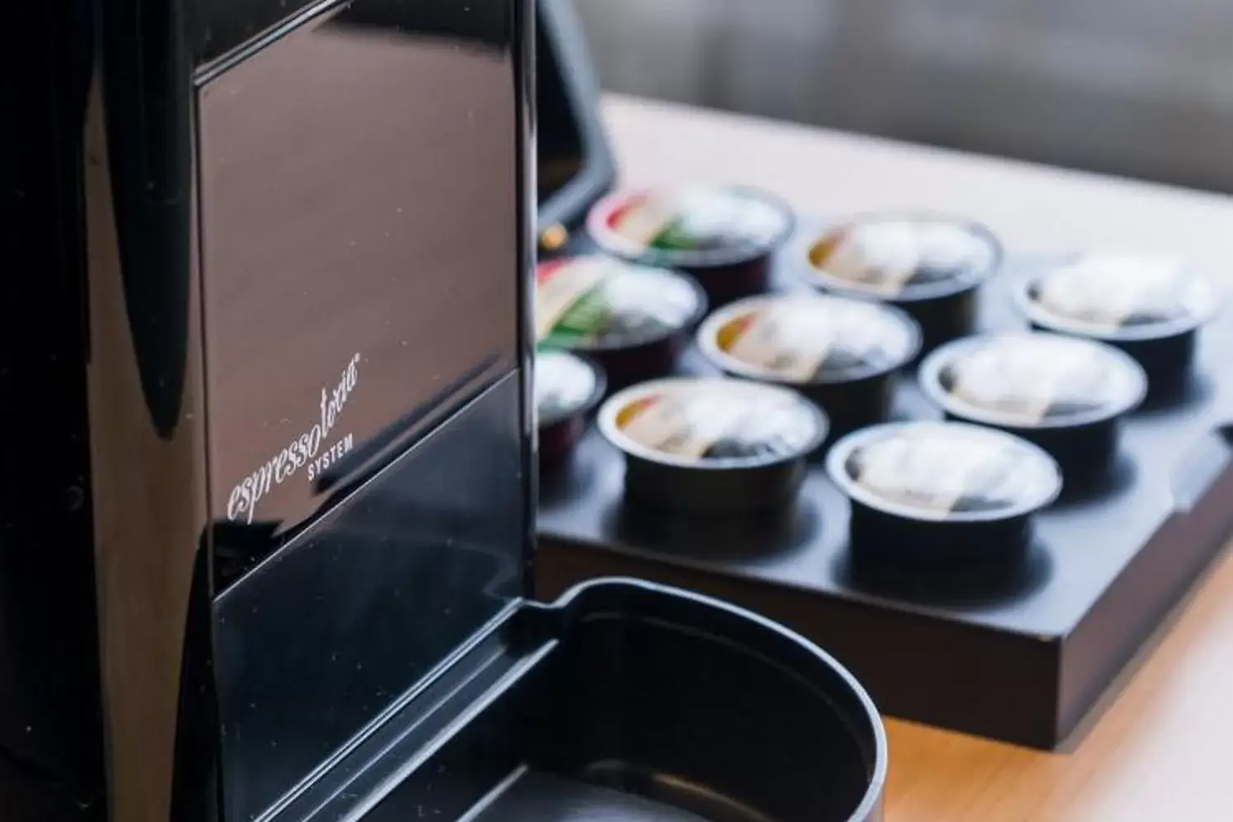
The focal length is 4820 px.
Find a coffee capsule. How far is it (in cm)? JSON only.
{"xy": [712, 443], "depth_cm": 95.3}
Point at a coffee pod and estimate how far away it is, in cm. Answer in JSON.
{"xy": [941, 490], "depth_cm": 92.9}
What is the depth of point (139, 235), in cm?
76.1
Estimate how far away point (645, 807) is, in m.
0.86
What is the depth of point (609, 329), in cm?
101.9
